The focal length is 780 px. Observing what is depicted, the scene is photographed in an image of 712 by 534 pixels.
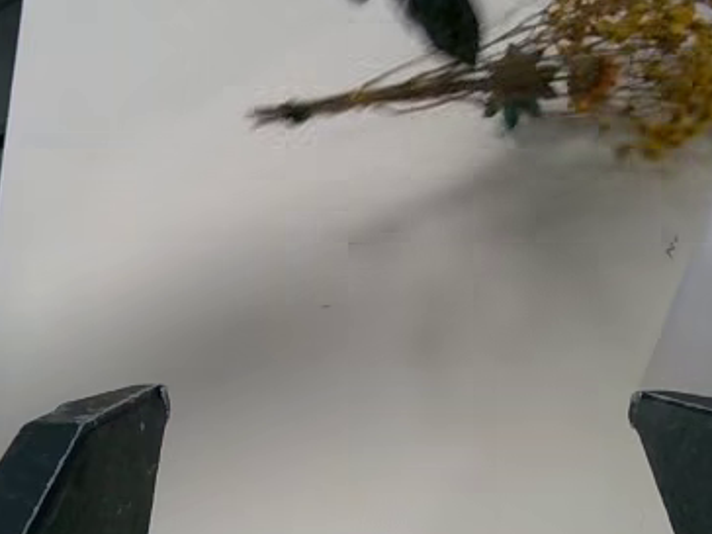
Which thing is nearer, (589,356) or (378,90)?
(589,356)

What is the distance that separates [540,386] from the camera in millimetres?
334

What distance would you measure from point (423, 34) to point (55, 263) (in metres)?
0.214

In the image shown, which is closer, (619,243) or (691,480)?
(691,480)

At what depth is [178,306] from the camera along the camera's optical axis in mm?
372

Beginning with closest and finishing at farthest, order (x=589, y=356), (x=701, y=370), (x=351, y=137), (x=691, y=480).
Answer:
(x=691, y=480)
(x=701, y=370)
(x=589, y=356)
(x=351, y=137)

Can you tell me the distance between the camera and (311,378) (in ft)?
1.112

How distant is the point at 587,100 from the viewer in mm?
431

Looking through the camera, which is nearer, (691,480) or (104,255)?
(691,480)

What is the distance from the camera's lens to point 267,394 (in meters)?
0.333

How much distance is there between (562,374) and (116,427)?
28.4cm

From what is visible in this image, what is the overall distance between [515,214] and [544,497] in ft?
0.544

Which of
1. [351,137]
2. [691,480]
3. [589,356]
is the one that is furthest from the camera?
[351,137]

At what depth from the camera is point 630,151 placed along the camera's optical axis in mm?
445

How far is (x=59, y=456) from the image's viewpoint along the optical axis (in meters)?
0.069

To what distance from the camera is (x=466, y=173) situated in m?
0.434

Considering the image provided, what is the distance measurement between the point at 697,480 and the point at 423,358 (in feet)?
0.851

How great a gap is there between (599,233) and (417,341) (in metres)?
0.118

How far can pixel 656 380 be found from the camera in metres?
0.302

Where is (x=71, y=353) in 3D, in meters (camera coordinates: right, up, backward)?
(-0.131, -0.040, -0.352)

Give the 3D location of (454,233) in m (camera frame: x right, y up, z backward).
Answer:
(0.050, 0.016, -0.402)

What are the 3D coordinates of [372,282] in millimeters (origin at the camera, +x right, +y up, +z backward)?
(8, -8, -380)

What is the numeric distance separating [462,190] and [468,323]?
9.3 centimetres
